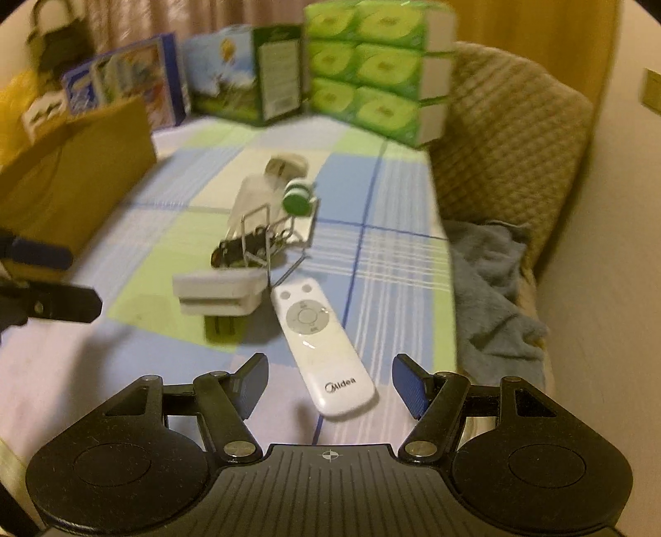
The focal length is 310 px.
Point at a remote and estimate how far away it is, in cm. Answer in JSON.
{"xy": [334, 374], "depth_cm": 20.0}
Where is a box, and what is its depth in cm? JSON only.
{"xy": [242, 71], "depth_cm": 44.2}
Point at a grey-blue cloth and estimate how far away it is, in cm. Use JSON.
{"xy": [496, 338], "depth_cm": 54.3}
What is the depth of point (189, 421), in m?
0.167
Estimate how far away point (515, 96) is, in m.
0.473
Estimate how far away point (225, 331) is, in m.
0.237
